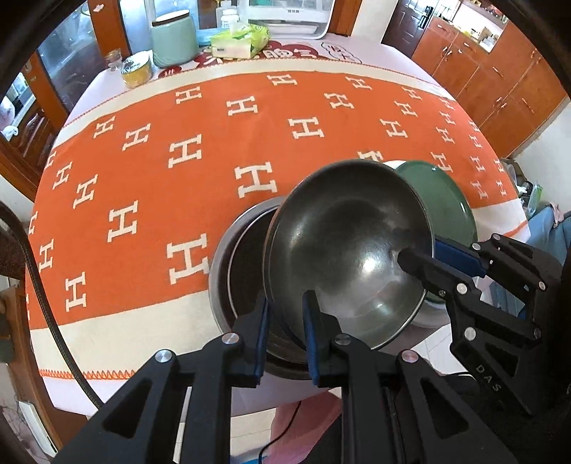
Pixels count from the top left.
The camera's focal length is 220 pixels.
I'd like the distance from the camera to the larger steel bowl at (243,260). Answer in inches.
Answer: 6.2
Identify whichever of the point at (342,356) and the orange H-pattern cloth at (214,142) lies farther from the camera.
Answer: orange H-pattern cloth at (214,142)
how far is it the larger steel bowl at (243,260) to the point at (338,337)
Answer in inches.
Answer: 3.8
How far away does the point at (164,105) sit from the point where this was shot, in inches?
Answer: 11.1
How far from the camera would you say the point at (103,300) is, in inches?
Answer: 7.1
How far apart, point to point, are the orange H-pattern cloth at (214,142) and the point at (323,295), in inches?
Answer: 9.3
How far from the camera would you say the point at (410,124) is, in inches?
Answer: 13.2
